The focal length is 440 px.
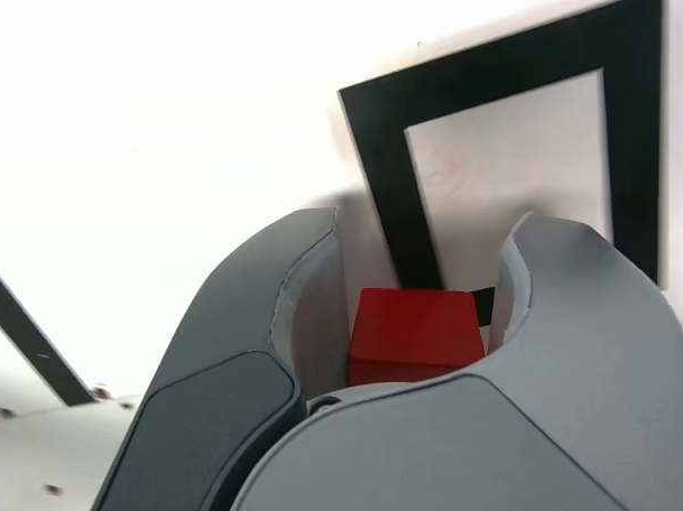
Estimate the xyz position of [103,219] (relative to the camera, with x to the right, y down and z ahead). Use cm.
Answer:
(-9.6, -1.5, 17.5)

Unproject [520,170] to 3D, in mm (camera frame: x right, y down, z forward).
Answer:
(62, -29, 150)

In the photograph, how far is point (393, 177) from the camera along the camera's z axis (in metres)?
0.156

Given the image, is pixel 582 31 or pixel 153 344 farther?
pixel 153 344

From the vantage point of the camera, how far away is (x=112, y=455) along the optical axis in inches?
9.82

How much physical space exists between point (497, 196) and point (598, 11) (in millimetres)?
61

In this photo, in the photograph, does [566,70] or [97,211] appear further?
[97,211]

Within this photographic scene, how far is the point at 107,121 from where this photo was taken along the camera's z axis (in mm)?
156

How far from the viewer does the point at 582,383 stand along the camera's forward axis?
61mm

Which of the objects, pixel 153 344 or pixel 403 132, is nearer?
pixel 403 132

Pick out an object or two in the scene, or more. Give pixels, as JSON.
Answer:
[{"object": "red cube", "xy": [415, 334]}]

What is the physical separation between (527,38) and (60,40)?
0.495 feet

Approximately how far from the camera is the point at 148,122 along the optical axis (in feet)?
0.506

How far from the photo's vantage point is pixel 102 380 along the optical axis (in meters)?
0.220

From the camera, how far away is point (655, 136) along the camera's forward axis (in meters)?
0.141

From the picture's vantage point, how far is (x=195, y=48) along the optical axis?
0.463 feet

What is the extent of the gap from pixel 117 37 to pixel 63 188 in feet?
0.211
